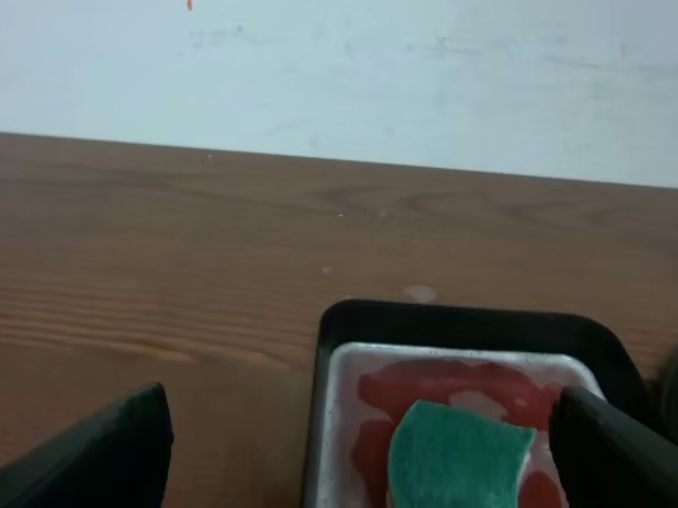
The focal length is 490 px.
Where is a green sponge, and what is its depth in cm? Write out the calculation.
Pixel: (457, 452)
Opposite edges: (391, 449), (517, 480)
Size in the image = sqrt((517 - 391)**2 + (480 - 449)**2) = 130 px
Physical size ~ 6.2 cm
Depth = focal length * physical size / size in the image = 490 * 6.2 / 130 = 23.4 cm
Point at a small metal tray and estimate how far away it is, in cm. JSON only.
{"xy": [488, 362], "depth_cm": 32.4}
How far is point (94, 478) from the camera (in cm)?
6.9
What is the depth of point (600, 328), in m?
0.309
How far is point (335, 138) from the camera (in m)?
0.597
